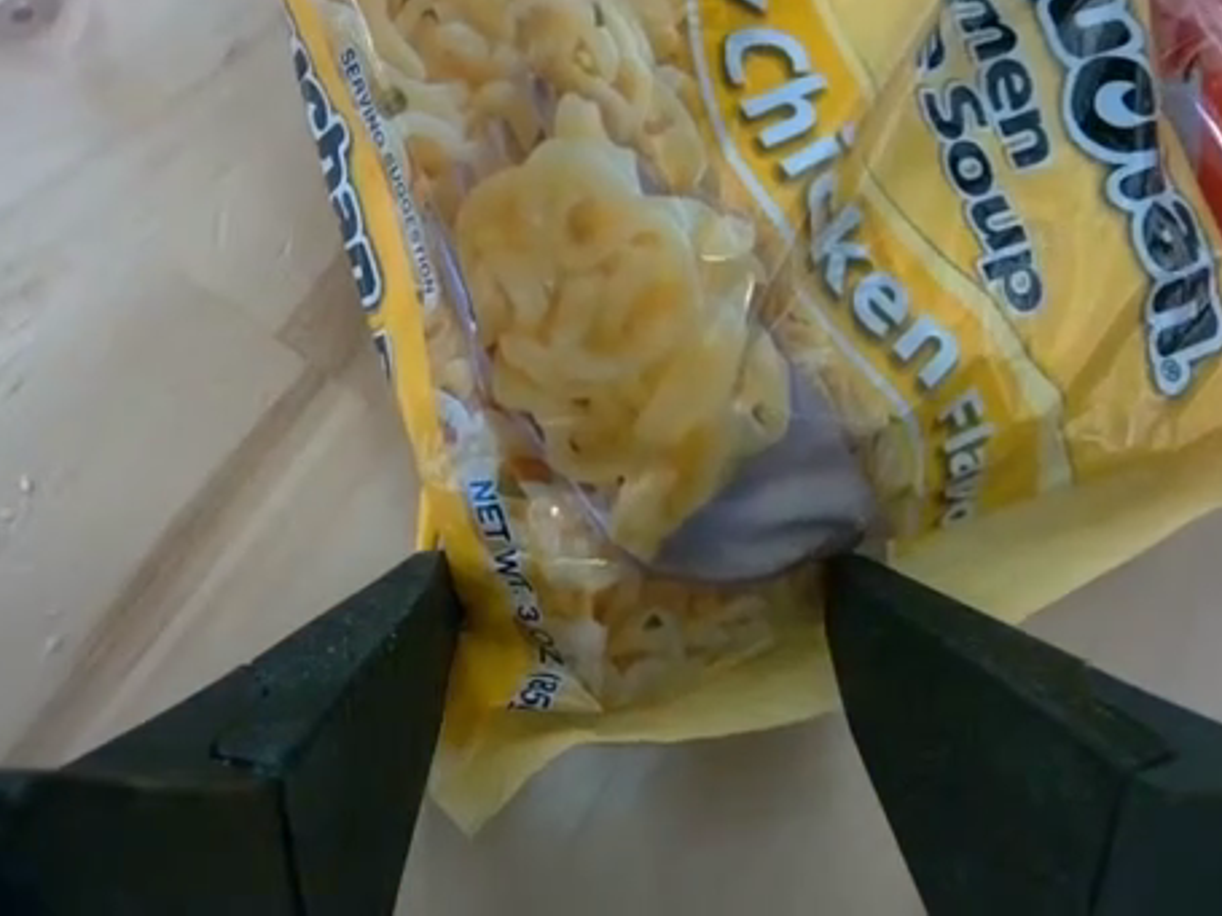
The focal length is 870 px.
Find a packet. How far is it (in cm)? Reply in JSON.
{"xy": [764, 194], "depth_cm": 8.8}
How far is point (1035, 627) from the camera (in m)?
0.11
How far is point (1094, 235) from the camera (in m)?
0.10
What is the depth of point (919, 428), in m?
0.09
